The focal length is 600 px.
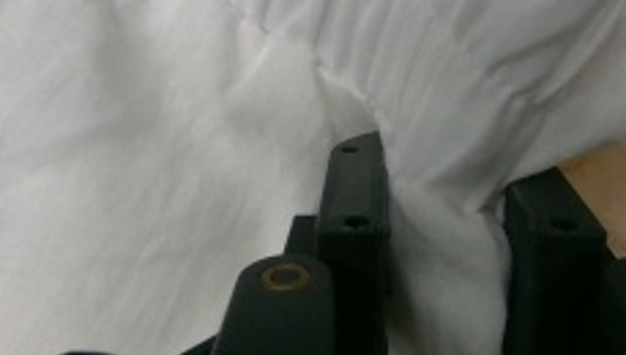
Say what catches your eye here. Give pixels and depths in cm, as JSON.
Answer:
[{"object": "cloth", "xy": [135, 107], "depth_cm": 10.6}]

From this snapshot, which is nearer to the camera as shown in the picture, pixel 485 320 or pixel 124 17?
pixel 485 320

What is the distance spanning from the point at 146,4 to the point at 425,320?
0.267 ft

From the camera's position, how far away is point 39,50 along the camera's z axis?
0.367ft

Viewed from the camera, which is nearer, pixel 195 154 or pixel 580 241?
pixel 580 241

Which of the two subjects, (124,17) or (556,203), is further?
(124,17)

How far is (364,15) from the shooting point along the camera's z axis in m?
0.097

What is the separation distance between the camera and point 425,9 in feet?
0.295

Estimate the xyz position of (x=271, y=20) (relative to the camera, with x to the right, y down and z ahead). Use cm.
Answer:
(-0.7, -2.9, 10.9)

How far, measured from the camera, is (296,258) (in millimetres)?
71

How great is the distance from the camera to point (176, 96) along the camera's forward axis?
10.7cm

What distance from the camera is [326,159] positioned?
0.096 m

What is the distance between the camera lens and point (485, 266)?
0.078m

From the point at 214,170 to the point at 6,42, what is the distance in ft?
0.160

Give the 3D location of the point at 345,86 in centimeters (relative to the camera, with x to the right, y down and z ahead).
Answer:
(0.6, -1.5, 9.8)

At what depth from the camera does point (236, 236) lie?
9.8 cm

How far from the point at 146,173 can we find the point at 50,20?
1.49 inches
